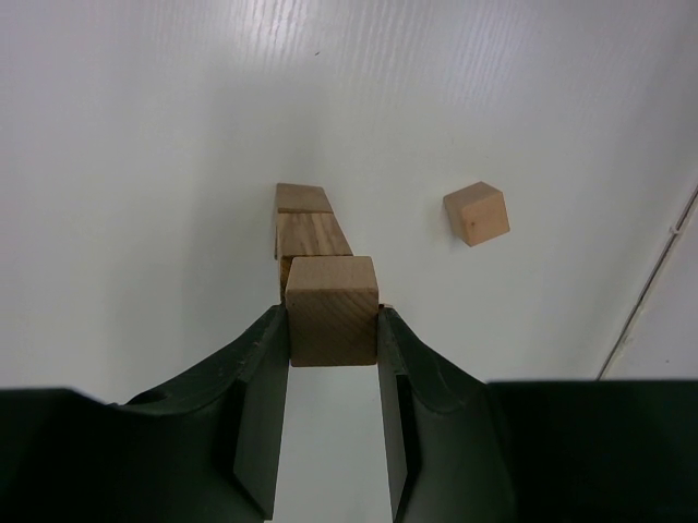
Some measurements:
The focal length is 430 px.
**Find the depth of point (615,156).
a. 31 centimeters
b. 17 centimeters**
a. 31 centimeters

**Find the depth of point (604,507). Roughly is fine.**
3 centimeters

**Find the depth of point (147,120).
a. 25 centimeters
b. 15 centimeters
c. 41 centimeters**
a. 25 centimeters

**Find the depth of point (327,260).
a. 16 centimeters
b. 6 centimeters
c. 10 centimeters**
a. 16 centimeters

